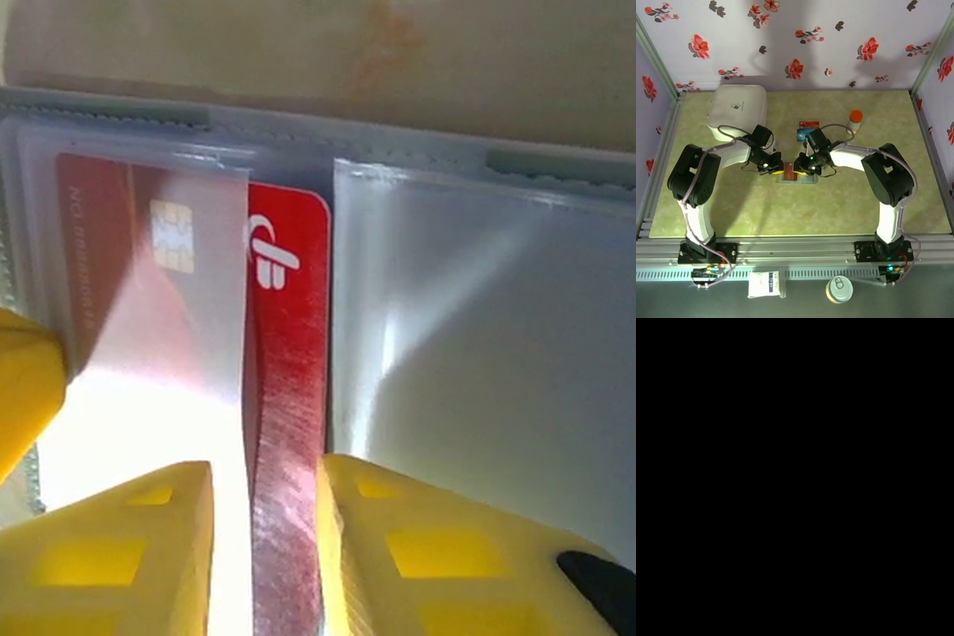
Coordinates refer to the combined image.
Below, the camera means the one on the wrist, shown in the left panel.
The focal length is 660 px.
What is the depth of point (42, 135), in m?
0.121
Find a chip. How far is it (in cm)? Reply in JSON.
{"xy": [172, 237], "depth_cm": 10.7}
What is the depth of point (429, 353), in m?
0.088
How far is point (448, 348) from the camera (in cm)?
8.6
